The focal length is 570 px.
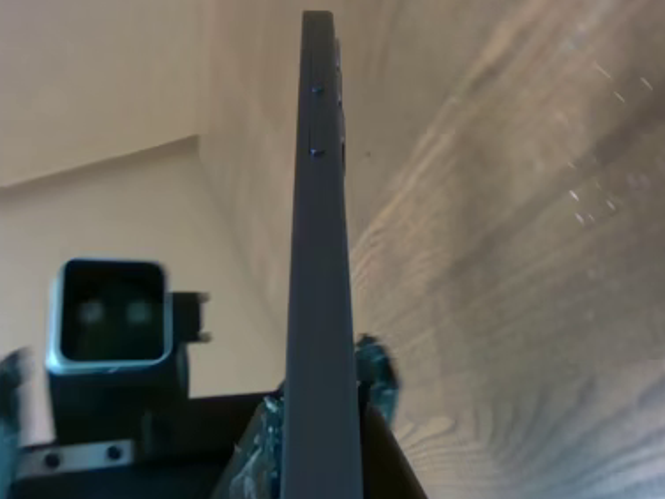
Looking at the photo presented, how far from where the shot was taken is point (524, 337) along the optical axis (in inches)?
13.31

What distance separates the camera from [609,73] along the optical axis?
0.723 ft

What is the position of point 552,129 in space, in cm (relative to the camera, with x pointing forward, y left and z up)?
(25.7, -10.1, 5.5)

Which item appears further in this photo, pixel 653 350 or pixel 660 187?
pixel 653 350

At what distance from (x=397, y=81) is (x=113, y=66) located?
0.511 meters

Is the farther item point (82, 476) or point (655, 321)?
point (655, 321)

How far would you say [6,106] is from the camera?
714 millimetres

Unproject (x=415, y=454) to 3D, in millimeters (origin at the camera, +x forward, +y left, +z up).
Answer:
(576, -83, -202)

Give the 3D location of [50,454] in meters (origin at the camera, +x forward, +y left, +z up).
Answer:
(0.196, 0.095, -0.069)

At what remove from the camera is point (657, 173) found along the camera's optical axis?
218 millimetres

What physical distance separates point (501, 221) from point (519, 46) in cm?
9.8

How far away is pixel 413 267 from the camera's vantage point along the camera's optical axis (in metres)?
0.430

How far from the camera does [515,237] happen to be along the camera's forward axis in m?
0.309

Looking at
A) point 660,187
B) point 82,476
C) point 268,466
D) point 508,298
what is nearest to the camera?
point 268,466

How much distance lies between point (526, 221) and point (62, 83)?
0.643 metres

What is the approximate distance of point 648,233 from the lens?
0.233 metres

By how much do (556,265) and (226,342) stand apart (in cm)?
75.0

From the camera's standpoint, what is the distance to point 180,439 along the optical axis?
0.204 metres

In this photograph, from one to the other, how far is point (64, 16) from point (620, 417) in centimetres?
65.4

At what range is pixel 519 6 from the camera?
24.7 centimetres

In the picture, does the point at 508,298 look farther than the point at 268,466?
Yes

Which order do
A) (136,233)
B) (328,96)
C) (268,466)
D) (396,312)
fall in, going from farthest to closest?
(136,233)
(396,312)
(328,96)
(268,466)

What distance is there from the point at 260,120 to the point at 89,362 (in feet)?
1.519
